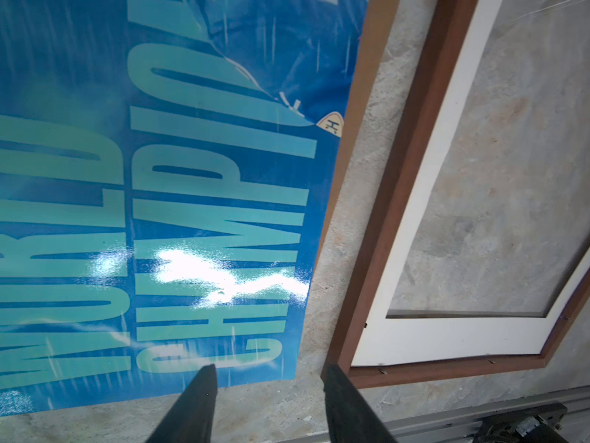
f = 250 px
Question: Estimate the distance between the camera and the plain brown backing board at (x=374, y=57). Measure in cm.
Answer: Somewhere near 16.1 centimetres.

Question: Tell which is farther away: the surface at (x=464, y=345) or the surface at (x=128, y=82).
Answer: Farther: the surface at (x=464, y=345)

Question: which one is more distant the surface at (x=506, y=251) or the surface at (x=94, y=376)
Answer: Looks like the surface at (x=506, y=251).

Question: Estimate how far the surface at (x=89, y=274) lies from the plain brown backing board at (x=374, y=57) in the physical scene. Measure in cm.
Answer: Estimated: 20.8 centimetres.

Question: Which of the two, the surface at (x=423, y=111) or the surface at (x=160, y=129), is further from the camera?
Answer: That's the surface at (x=423, y=111).

